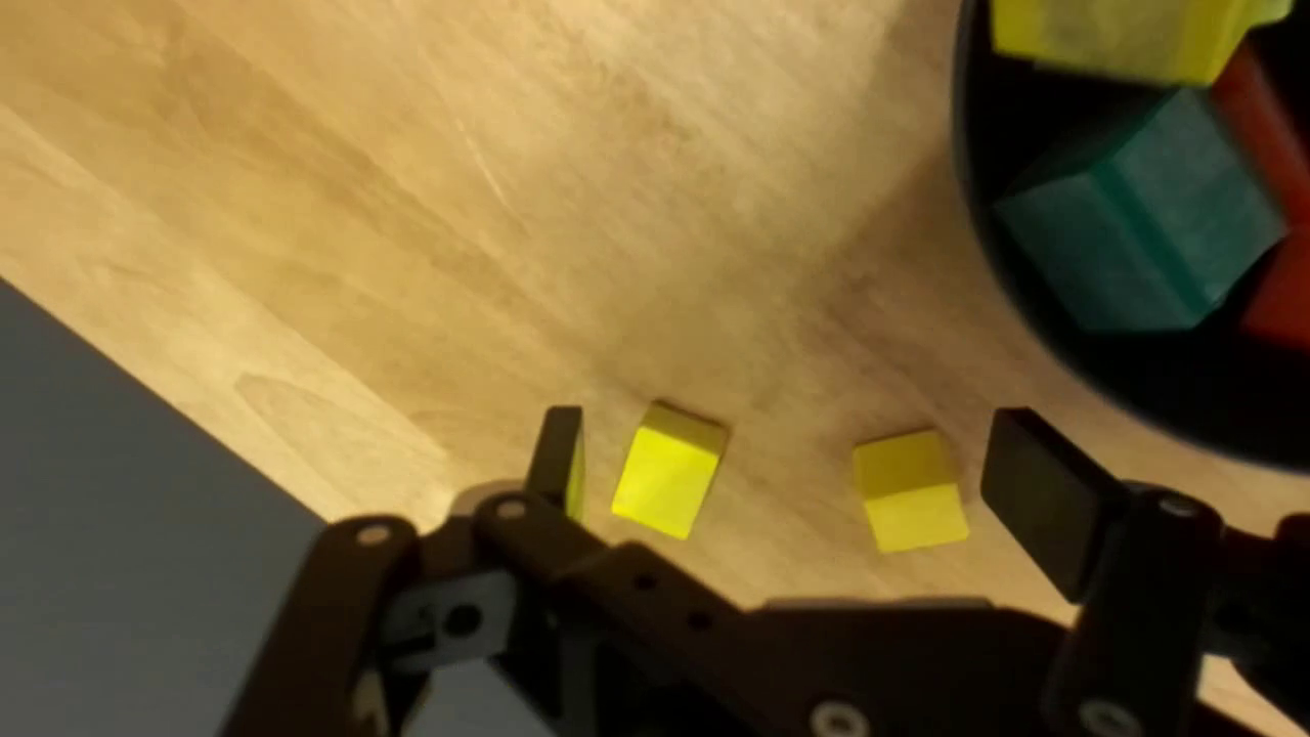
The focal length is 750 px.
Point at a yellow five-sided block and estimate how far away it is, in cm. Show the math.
Pixel: (907, 487)
Edges: (894, 437), (921, 545)
Span in pixels = sqrt((921 - 894)^2 + (545 - 437)^2) = 111 px
Actual span: about 3.4 cm
Distance = focal length * actual span / span in pixels = 750 * 3.4 / 111 = 23.0 cm
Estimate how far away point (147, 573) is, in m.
0.358
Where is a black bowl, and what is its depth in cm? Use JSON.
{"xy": [1208, 382], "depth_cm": 16.8}
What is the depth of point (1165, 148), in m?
0.146
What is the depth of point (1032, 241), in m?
0.159
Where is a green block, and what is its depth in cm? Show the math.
Pixel: (1139, 213)
Edges: (1088, 134), (1205, 316)
Span in pixels = sqrt((1205 - 1088)^2 + (316 - 134)^2) = 216 px
Actual span: about 4.3 cm
Distance = focal length * actual span / span in pixels = 750 * 4.3 / 216 = 14.9 cm
